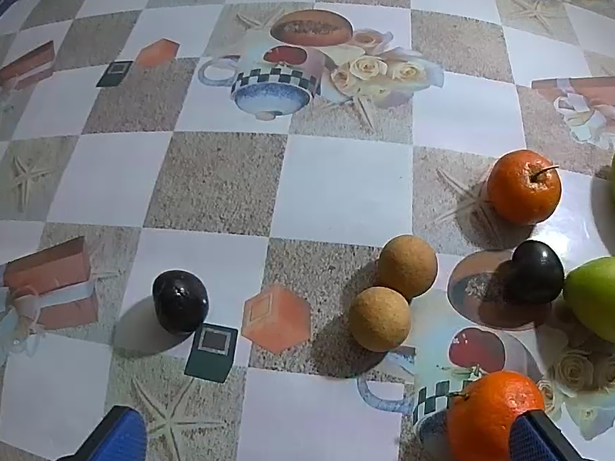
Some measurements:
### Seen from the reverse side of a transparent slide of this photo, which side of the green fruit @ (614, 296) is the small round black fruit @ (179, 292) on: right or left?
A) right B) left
A

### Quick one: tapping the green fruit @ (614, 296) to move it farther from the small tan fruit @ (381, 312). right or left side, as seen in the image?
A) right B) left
B

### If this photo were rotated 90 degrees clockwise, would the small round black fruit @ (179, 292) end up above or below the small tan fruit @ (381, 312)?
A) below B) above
B

